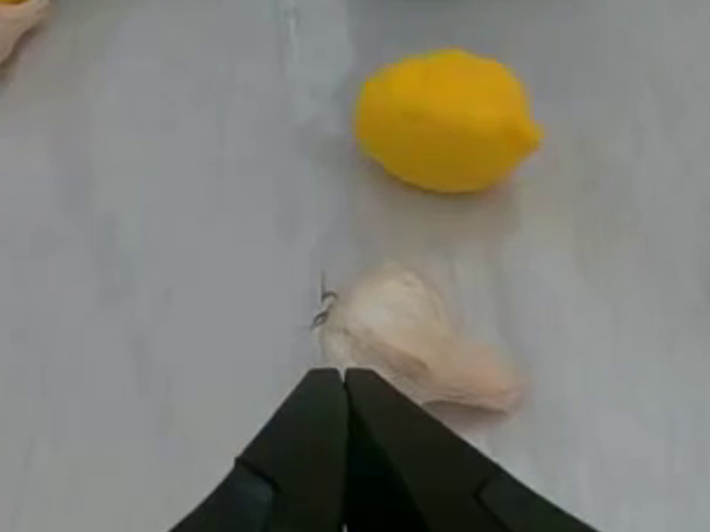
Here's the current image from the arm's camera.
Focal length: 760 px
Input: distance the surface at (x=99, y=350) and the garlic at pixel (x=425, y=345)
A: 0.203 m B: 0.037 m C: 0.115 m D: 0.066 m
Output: C
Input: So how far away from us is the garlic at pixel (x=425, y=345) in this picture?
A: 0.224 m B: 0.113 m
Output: A
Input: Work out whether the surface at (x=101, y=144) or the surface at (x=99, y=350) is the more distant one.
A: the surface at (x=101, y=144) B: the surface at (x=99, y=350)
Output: A
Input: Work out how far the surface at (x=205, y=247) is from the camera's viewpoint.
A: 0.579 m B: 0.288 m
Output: B
